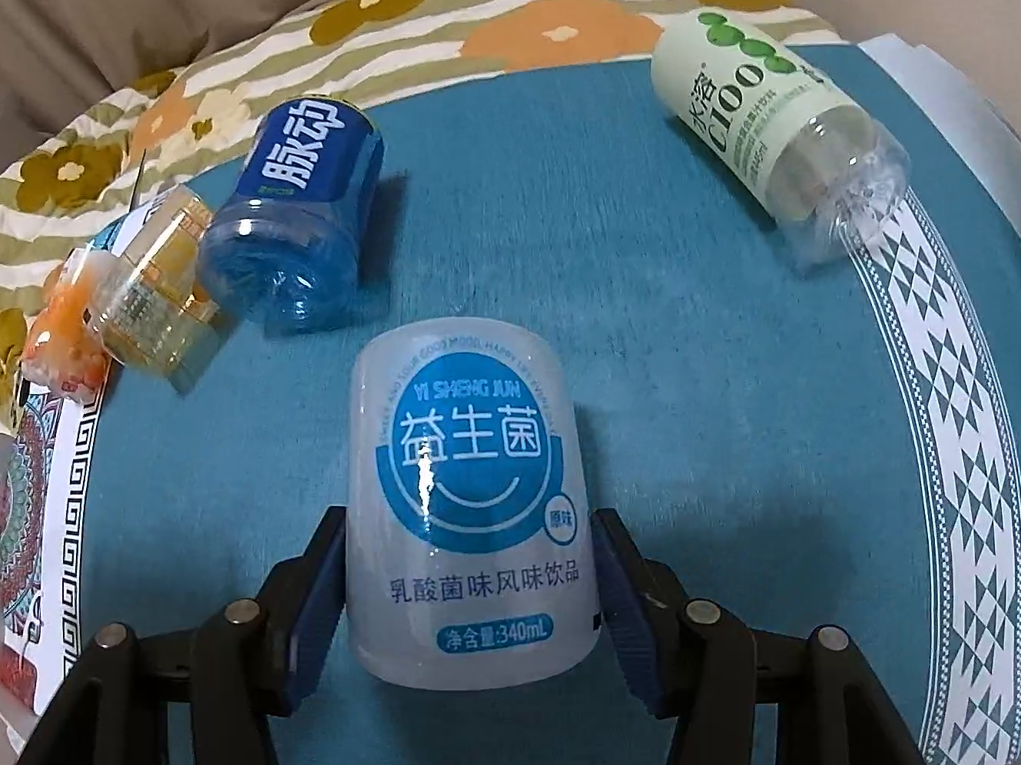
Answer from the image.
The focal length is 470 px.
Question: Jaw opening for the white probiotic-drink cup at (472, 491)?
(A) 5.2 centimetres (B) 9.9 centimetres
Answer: A

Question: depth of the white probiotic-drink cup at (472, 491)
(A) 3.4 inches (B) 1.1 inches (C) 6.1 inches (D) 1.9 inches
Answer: A

